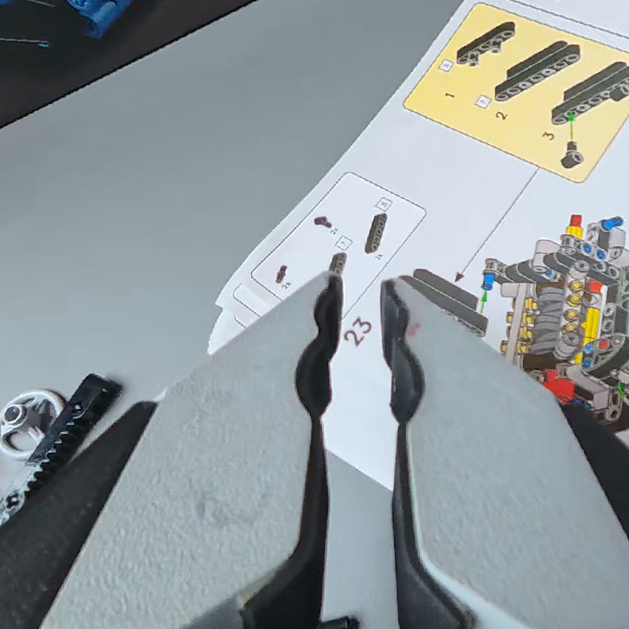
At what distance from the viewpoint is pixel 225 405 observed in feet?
0.313

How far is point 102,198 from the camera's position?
25.6 cm

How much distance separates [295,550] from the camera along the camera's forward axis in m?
0.072

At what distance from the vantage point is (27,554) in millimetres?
74

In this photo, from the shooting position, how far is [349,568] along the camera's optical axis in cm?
17.3

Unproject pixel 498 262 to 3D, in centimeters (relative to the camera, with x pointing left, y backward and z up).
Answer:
(-6.1, -20.5, 1.6)

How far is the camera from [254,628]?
6.7 cm

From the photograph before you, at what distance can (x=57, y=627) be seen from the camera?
6.6 cm

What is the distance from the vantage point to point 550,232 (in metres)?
0.205

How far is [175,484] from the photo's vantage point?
0.270ft

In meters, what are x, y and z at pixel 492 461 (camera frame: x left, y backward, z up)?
(-0.024, -0.083, -0.020)
